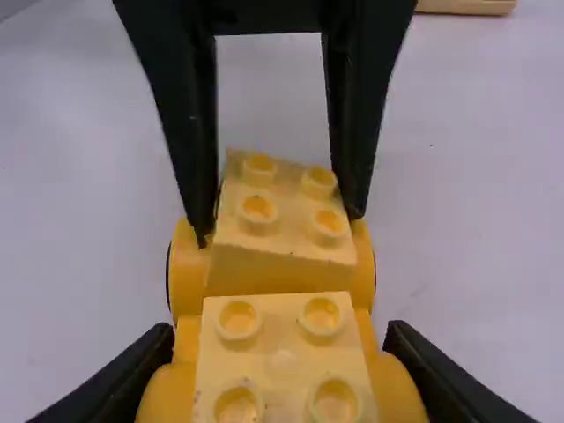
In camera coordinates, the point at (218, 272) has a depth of 85 mm.
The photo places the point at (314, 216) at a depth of 92 mm.
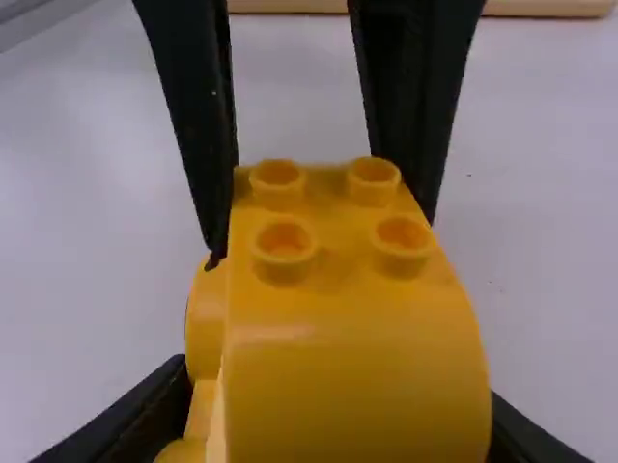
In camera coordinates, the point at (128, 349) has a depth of 116 mm.
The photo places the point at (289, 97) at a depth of 234 mm.
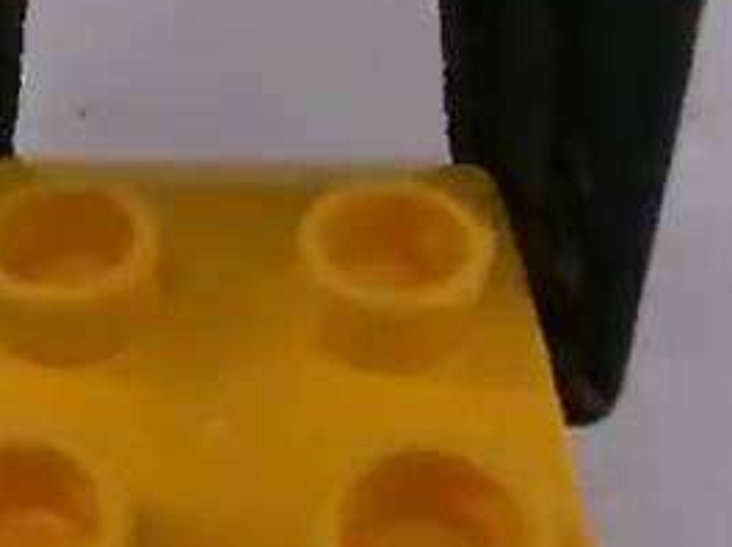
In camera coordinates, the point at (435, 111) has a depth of 178 mm.
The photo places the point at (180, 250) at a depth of 61 mm.
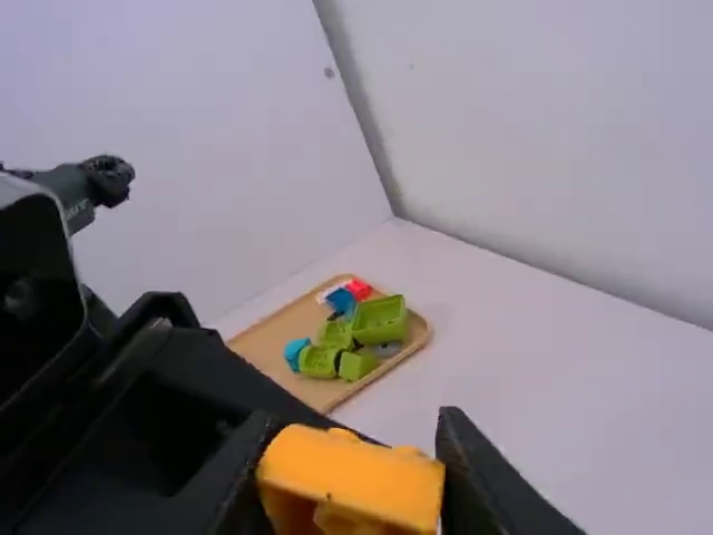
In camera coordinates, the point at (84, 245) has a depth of 696 mm.
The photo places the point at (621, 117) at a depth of 404 mm.
